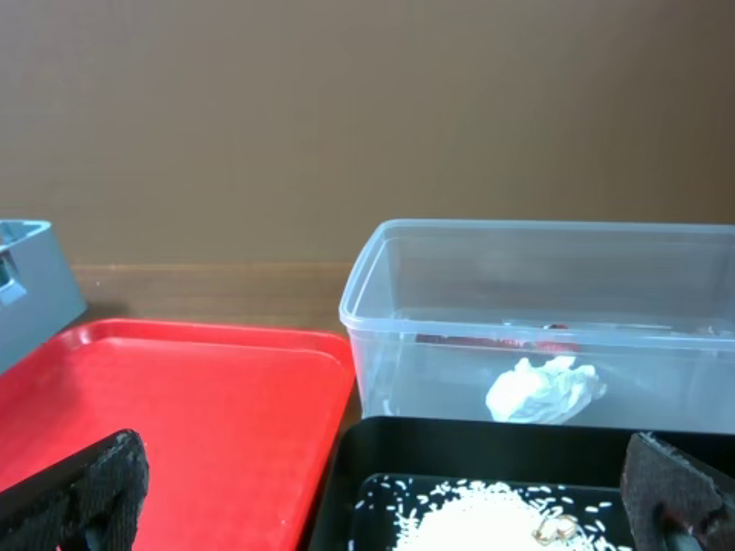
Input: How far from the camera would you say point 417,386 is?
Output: 12.5 in.
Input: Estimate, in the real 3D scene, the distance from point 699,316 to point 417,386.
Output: 11.4 in.
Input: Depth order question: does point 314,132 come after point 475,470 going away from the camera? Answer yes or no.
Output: Yes.
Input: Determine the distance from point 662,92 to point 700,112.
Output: 2.0 in.
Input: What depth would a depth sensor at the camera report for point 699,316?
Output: 16.9 in.
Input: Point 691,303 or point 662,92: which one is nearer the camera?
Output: Point 691,303.
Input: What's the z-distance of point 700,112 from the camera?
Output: 20.7 in.
